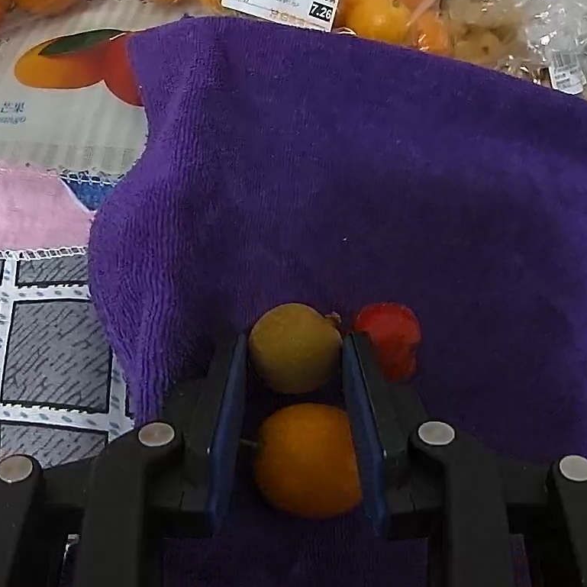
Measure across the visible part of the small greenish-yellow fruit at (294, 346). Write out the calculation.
Real size ~ 2.4 cm
Edges: (273, 389), (313, 309)
Apparent size = sqrt((313 - 273)**2 + (389 - 309)**2) = 89 px
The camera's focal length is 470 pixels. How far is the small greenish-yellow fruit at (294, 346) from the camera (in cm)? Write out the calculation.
Distance from the camera = focal length * real size / apparent size = 470 * 2.4 / 89 = 12.7 cm
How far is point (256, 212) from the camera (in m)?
0.150
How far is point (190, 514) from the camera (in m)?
0.064
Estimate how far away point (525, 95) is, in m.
0.188
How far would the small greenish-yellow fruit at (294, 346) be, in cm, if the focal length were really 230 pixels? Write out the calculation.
Distance from the camera = focal length * real size / apparent size = 230 * 2.4 / 89 = 6.2 cm
